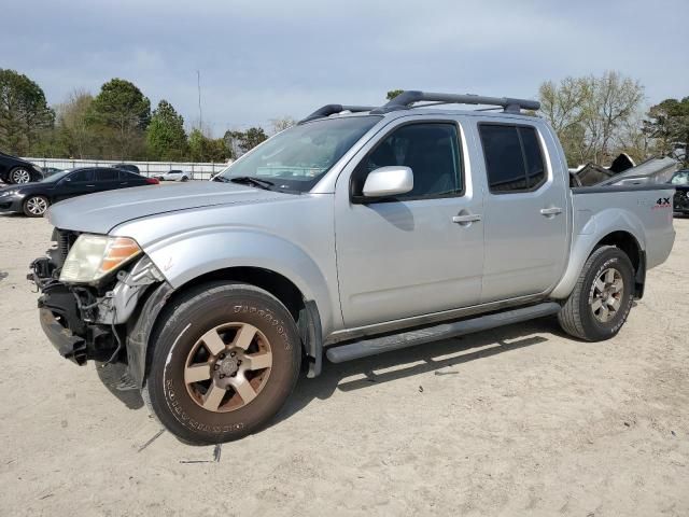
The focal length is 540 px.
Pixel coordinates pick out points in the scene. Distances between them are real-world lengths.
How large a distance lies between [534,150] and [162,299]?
10.3ft

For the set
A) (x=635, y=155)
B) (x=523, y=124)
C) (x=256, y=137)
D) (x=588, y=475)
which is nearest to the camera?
(x=588, y=475)

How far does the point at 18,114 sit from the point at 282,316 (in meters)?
59.6

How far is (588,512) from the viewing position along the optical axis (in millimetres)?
2467

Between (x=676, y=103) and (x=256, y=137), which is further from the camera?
(x=256, y=137)

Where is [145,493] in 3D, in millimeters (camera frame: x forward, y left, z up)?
(2553, 947, -1122)

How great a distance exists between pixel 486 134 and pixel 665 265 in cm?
638

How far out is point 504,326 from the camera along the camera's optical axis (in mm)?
5199

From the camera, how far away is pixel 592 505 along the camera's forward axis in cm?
251

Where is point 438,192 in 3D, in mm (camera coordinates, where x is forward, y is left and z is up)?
(3676, -647, 455)

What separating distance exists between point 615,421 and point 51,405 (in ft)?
11.6

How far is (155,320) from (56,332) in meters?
0.65

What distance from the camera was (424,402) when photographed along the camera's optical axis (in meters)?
3.54

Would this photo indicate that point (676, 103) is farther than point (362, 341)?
Yes

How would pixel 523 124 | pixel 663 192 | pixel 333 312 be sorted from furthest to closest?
pixel 663 192, pixel 523 124, pixel 333 312

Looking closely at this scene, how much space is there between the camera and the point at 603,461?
2879 mm

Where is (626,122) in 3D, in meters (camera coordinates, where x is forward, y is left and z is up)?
(45.88, -24.12, 11.67)

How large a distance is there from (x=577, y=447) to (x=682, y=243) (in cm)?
1046

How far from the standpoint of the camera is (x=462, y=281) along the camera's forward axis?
3.81m

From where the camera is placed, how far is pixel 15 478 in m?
2.64

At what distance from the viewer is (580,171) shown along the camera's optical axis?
6.37 m

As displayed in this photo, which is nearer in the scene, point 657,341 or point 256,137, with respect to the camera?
point 657,341

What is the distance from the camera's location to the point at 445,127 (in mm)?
3840
